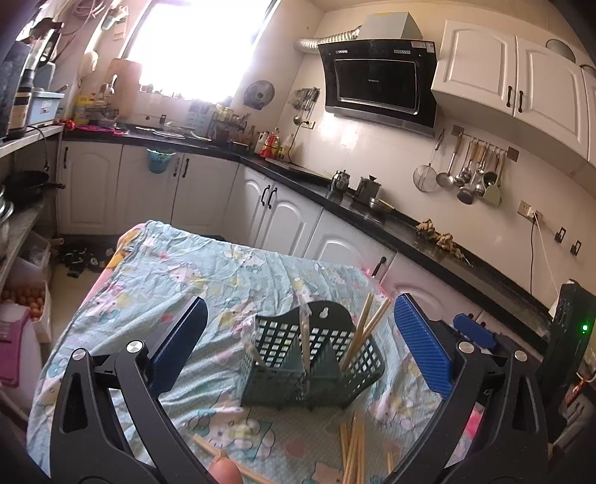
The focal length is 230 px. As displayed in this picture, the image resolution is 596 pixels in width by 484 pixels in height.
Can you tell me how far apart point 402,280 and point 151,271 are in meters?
0.77

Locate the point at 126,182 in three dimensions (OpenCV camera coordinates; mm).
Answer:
(-1015, -327, 1054)

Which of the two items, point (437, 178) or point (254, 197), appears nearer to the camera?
point (437, 178)

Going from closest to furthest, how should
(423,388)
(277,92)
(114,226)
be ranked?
(423,388) → (114,226) → (277,92)

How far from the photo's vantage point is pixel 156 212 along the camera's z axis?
4.221ft

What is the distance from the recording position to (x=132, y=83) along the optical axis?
1081 mm

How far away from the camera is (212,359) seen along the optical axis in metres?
0.30

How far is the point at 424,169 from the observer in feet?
3.73

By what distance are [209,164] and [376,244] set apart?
3.774 feet

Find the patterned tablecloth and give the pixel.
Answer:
[178, 276]

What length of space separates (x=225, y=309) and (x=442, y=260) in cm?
73.0

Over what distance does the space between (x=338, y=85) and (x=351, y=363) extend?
1.72 meters

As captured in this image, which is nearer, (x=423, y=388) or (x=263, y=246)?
(x=423, y=388)

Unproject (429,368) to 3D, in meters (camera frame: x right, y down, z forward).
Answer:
(0.053, 0.053, 0.070)

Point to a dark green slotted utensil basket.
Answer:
(313, 369)

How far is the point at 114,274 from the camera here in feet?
1.15

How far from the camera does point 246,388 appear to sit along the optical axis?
0.23 metres

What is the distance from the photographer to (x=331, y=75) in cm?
138.2

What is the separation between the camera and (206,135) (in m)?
1.72

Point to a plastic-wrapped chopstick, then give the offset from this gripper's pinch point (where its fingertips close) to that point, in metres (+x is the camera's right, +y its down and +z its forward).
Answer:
[305,339], offset (0.008, 0.063, 0.075)
